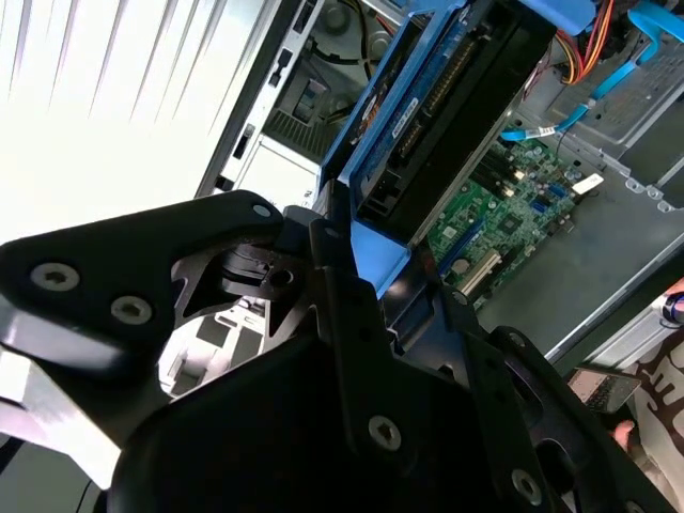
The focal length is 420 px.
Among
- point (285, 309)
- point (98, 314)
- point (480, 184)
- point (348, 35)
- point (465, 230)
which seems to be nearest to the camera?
point (98, 314)

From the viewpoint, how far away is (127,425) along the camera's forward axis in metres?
0.062

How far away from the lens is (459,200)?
0.471 m

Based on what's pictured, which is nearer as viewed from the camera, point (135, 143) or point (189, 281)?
point (189, 281)

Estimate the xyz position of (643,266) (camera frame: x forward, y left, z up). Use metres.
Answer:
(0.349, -0.253, -0.010)

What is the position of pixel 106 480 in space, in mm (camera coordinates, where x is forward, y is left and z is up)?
(64, 36, -34)

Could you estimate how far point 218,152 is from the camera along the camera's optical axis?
0.290 metres

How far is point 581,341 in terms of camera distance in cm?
37.1

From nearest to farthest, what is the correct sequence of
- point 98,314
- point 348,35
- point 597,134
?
1. point 98,314
2. point 597,134
3. point 348,35

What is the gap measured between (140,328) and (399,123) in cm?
10.6

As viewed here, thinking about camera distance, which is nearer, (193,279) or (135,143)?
(193,279)

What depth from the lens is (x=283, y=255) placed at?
107mm

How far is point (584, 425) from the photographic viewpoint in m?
0.098

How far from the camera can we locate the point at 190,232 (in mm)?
89

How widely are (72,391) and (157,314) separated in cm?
1.6

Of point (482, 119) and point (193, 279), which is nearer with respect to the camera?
point (193, 279)

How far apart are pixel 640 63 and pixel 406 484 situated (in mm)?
401

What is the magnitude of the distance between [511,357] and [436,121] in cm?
7.4

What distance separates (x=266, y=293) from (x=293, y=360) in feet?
0.116

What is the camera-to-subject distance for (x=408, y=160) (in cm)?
13.8

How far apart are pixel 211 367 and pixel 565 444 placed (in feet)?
1.938

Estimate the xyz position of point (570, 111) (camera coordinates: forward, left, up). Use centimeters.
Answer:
(39.2, -21.5, 13.3)

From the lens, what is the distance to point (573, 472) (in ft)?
0.309
